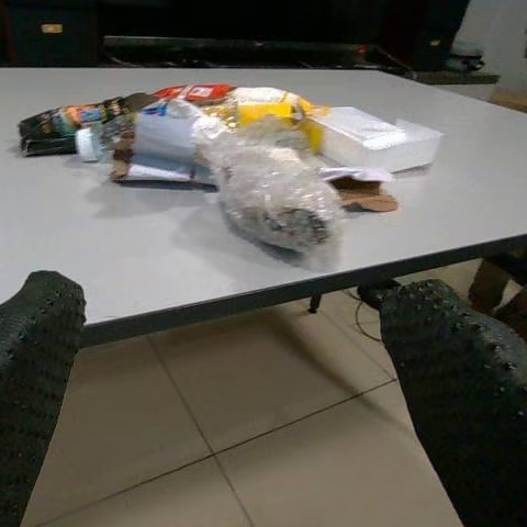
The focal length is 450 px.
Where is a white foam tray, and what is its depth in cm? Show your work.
Position in the image: (377, 134)
Opposite edges: (323, 130), (433, 159)
Size in the image = sqrt((433 - 323)**2 + (159 - 130)**2) = 114 px
Physical size ~ 12.2 cm
Distance = focal length * physical size / size in the image = 450 * 12.2 / 114 = 48.2 cm
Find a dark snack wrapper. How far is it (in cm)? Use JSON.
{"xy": [65, 118], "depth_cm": 42.8}
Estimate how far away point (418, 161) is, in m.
0.475
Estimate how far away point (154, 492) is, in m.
0.860
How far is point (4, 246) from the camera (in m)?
0.293
